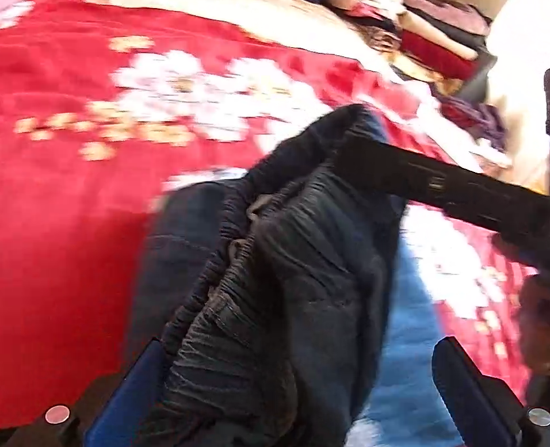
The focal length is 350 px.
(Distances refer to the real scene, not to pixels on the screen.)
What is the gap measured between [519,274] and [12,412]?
518 mm

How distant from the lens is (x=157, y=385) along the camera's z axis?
3.94 inches

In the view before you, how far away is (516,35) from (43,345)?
2334 mm

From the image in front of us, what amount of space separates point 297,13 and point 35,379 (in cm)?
131.2

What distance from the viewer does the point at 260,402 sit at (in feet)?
0.357

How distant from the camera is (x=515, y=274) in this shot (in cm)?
37.5

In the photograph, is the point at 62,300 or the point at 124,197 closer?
the point at 62,300

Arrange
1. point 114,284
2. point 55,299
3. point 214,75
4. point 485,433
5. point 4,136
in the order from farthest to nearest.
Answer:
point 214,75
point 4,136
point 114,284
point 55,299
point 485,433

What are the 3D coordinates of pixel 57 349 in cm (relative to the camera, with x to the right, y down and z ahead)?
(-11.3, 6.2, 14.9)

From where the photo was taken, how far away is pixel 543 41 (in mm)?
1352

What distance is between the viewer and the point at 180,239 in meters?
0.185

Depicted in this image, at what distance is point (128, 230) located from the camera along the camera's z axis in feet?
0.701

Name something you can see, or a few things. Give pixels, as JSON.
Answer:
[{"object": "denim pants", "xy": [275, 320]}]

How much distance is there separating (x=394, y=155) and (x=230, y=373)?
0.299 feet

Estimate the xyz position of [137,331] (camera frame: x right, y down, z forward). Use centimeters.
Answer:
(-6.8, 5.2, 16.0)

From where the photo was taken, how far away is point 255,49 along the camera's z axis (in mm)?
483

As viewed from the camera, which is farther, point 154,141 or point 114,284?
point 154,141

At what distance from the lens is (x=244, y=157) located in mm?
311
